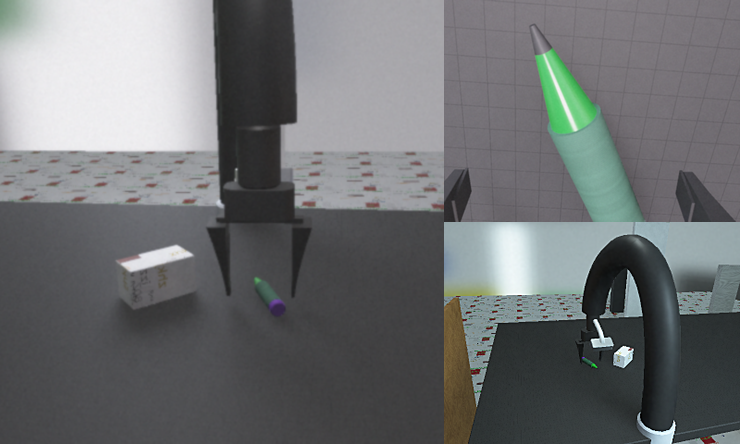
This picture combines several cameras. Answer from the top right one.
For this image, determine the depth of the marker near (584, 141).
Depth: 0.108 m.
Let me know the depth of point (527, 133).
The depth is 0.126 m.
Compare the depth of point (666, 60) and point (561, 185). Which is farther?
Point (561, 185) is further away.
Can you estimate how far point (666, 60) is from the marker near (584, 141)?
Approximately 0.034 m.
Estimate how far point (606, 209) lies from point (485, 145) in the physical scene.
It comes to 0.046 m.
